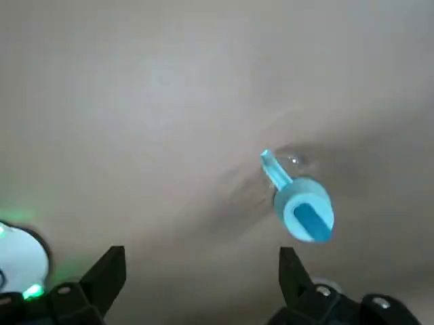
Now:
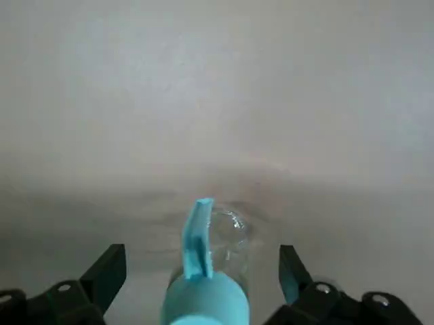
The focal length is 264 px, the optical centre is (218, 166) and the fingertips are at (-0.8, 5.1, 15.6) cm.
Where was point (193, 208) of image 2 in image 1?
[261, 159]
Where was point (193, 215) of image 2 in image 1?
[264, 161]
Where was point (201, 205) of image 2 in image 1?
[264, 156]
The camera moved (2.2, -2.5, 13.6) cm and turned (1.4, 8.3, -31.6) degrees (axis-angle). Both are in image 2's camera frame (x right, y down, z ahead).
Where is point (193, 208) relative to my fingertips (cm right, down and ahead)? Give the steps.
Same point in image 1: (261, 159)
Lens distortion: small
Without the rotation = (261, 159) rotated by (-1.4, -8.3, 31.6) degrees = (220, 178)
Parallax in y = 178 - 208 = -30 px
Pixels from centre = 178 - 166 = 12 px
Depth = (focal length * move down - pixels from centre * move ahead) / parallax = (264 * (-2.5) - 12 * 13.6) / (-30) = (-660 - 163.2) / (-30) = -823.2 / (-30) = 27.4 cm
Right of the camera = (x - centre x) * depth / focal length = (193 - 218) * 27.4 / 264 = -2.6 cm
Down from the camera = (y - centre y) * depth / focal length = (208 - 166) * 27.4 / 264 = 4.4 cm
Offset = (right, down, depth) - fingertips = (-2.6, 4.4, 27.4) - (-0.8, 5.1, 15.6) = (-1.8, -0.7, 11.8) cm
Is that point where the fingertips would close? no
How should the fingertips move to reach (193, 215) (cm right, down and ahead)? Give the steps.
Same point in image 1: (264, 161)
Lens distortion: small
Without the rotation = (264, 161) rotated by (-1.4, -8.3, 31.6) degrees = (221, 181)
Parallax in y = 181 - 215 = -34 px
Pixels from centre = 181 - 166 = 15 px
Depth = (focal length * move down - pixels from centre * move ahead) / parallax = (264 * (-2.5) - 15 * 13.6) / (-34) = (-660 - 204) / (-34) = -864 / (-34) = 25.4 cm
Right of the camera = (x - centre x) * depth / focal length = (193 - 218) * 25.4 / 264 = -2.4 cm
Down from the camera = (y - centre y) * depth / focal length = (215 - 166) * 25.4 / 264 = 4.7 cm
Offset = (right, down, depth) - fingertips = (-2.4, 4.7, 25.4) - (-0.8, 5.1, 15.6) = (-1.6, -0.4, 9.8) cm
Is that point where the fingertips would close? no
